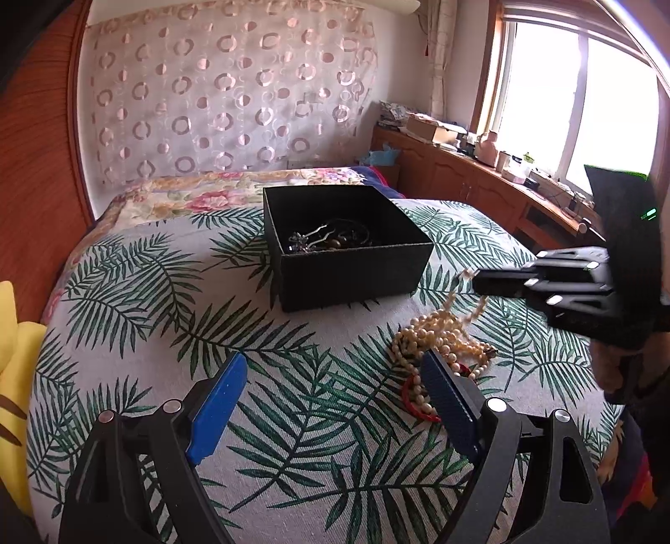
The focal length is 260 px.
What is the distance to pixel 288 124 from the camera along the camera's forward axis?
174.4 cm

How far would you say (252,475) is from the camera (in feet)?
0.365

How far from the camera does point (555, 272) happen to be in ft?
0.489

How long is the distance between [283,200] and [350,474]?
25.6 centimetres

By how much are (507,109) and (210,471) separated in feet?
7.657

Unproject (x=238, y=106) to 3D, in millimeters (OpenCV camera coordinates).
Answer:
(-720, -1340, 1489)

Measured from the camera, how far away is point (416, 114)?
156.2 centimetres

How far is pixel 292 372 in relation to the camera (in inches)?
6.60

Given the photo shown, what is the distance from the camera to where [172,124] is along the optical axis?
4.410 ft

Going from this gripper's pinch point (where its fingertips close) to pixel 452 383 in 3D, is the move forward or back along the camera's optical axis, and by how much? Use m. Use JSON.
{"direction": "back", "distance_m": 0.045}

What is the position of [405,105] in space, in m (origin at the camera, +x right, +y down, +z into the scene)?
(0.662, -1.674, 1.913)

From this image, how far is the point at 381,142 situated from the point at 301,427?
230.2cm

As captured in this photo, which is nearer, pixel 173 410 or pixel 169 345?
pixel 173 410

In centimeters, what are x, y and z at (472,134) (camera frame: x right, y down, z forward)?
(104.1, -113.9, 150.2)

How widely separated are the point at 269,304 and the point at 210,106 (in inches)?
77.88

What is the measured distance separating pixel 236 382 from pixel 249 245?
0.200 m

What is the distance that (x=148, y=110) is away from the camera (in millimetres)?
1174

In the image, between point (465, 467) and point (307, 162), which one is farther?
point (307, 162)

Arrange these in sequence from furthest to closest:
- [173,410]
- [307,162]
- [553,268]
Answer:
1. [307,162]
2. [553,268]
3. [173,410]

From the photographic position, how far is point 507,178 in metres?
1.147

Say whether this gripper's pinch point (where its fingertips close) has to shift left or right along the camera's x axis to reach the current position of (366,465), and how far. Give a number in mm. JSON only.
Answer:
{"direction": "right", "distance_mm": 19}

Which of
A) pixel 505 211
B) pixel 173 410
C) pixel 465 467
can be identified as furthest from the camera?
pixel 505 211

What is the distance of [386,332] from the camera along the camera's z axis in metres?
0.204

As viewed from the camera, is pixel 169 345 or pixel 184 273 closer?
pixel 169 345

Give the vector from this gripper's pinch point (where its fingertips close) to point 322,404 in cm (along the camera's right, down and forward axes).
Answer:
(-0.7, 4.2, 2.3)

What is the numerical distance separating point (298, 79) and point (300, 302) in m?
2.076

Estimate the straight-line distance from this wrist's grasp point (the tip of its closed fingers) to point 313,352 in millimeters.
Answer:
56
